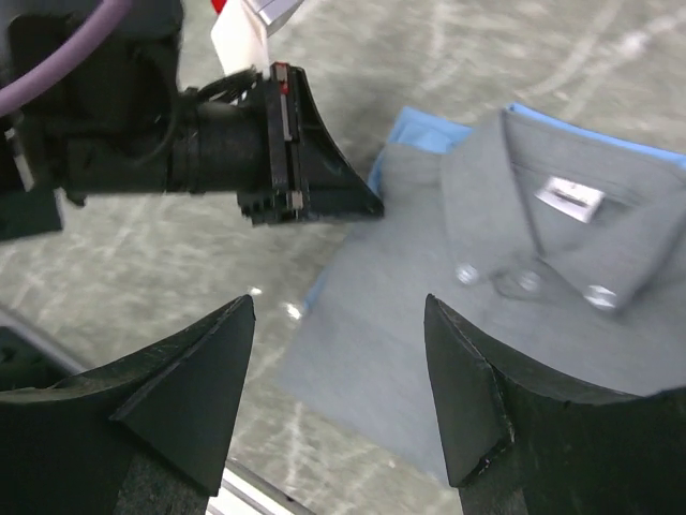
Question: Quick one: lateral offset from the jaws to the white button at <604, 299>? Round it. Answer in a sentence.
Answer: Measured sideways from the fingers, the position of the white button at <604, 299> is 16 cm to the right.

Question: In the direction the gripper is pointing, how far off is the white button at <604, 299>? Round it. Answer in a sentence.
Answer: Along where the gripper points, the separation between its tips and the white button at <604, 299> is 6 cm.

